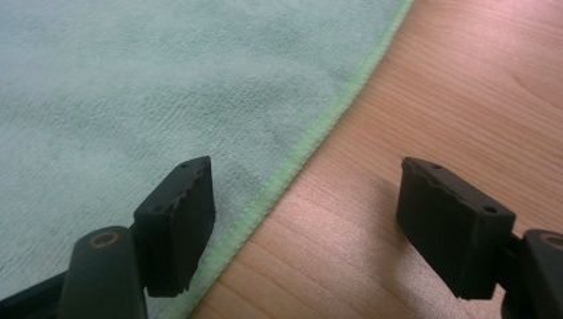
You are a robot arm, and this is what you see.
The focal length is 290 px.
I want to know how far point (x=73, y=96) is from the camera.
(A) 0.251 m (B) 0.089 m (C) 0.178 m (D) 0.126 m
(D) 0.126 m
How far are point (x=191, y=210) and point (x=73, y=96) from each other?
(A) 0.164 m (B) 0.032 m (C) 0.055 m (D) 0.095 m
(D) 0.095 m
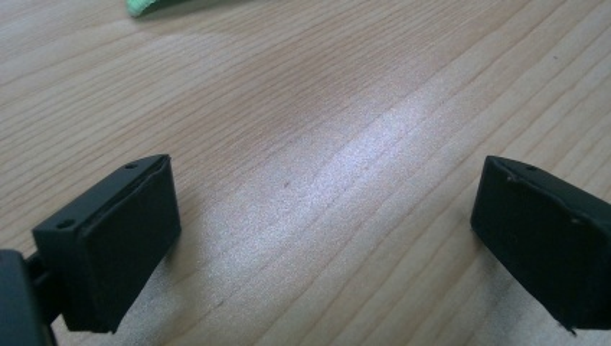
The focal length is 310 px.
I want to know how far point (x=244, y=26) is from the camera.
(A) 0.201 m (B) 0.129 m (C) 0.083 m (D) 0.313 m
(B) 0.129 m
How far are point (x=244, y=26) and point (x=358, y=218) from each other?
(A) 0.053 m (B) 0.031 m (C) 0.091 m (D) 0.018 m
(C) 0.091 m
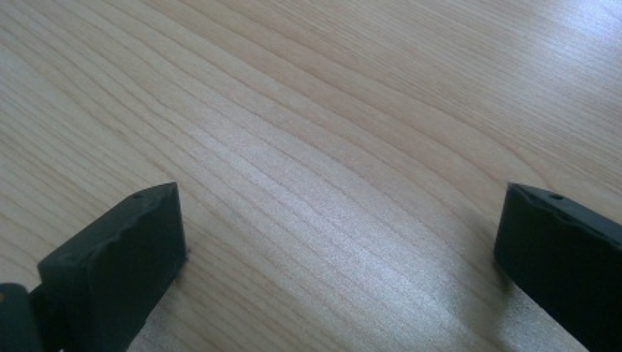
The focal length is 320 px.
I want to know how far point (x=354, y=255) is from the camera.
(A) 0.097 m (B) 0.155 m
(A) 0.097 m
How far are point (x=112, y=74) and point (x=339, y=103) from each other?
(A) 0.185 m (B) 0.093 m (C) 0.046 m
(B) 0.093 m
